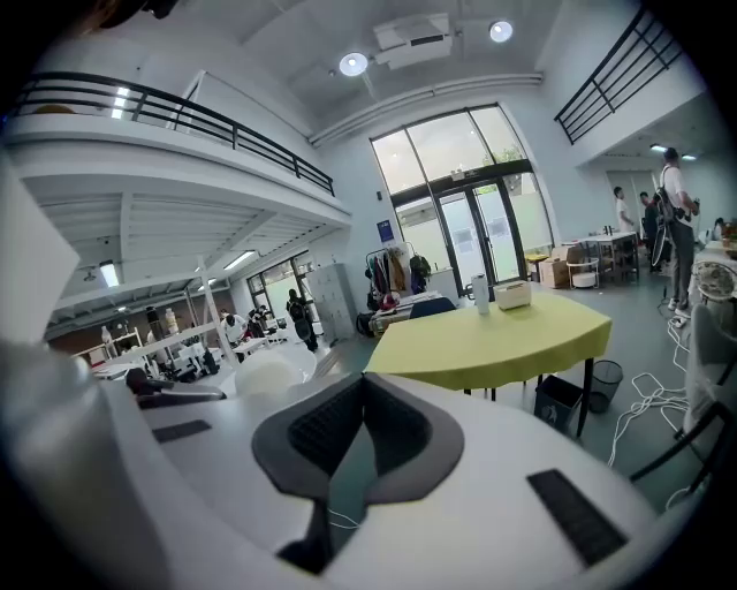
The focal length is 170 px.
Does the camera see the surface at <370, 189> at a greater distance than the table seen at <495, 328>? Return a boolean. -> true
Work out how far the table seen at <495, 328> is from the surface at <221, 234>. Report lengths in meters. Round it. Leave out the unit. -> 4.0
Calculate the distance from the surface at <362, 263> to the surface at <370, 189>. Report lengths in meters. Round it. Leave out the unit. -> 1.8
From where this photo was taken, how far away is the surface at <221, 234>, in meters? Round it. Leave out the unit. -> 2.6
How far back from the lens is the surface at <349, 182>, in meters? Round it. Leave out the unit. -> 3.8
What's the length of the vector from the surface at <382, 186> to the surface at <334, 188>, in meters? Round it. Leave out the unit. -> 1.2
